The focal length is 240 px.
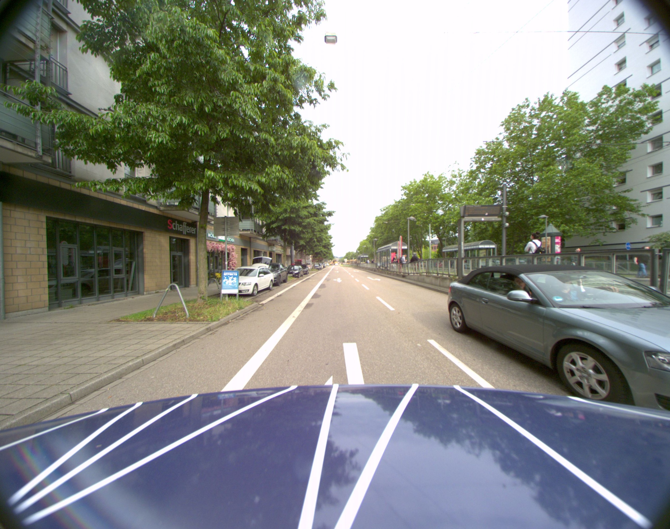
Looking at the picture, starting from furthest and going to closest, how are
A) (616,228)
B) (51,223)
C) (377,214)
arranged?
(377,214) → (616,228) → (51,223)

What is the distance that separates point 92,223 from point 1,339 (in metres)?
5.03

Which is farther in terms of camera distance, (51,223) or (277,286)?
(277,286)

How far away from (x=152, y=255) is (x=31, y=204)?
481 cm

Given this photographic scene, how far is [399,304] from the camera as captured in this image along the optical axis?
9.07 m

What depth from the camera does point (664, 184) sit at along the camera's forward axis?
969 inches

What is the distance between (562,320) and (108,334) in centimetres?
853

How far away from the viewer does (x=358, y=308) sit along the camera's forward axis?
8730 millimetres

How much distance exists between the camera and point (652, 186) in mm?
25613

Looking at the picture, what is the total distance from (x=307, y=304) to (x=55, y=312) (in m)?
8.35

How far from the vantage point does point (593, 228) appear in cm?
3163

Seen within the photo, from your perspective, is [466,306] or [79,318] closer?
[466,306]

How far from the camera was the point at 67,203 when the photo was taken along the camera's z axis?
25.4ft

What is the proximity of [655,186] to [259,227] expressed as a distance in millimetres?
42251

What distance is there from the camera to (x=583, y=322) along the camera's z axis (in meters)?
2.68

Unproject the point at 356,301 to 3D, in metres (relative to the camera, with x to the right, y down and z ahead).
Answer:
(0.89, 1.49, 10.29)

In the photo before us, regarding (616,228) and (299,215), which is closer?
(299,215)

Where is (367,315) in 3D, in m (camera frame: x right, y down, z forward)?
(0.99, 1.54, 7.53)

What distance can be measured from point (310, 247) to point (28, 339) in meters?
33.4

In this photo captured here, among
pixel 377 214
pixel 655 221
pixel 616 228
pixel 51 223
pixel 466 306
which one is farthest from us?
pixel 377 214

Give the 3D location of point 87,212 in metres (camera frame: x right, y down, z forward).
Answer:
(-8.80, -1.91, 8.33)

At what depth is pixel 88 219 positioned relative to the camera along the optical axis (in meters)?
8.31

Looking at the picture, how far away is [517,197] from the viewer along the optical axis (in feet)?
98.8
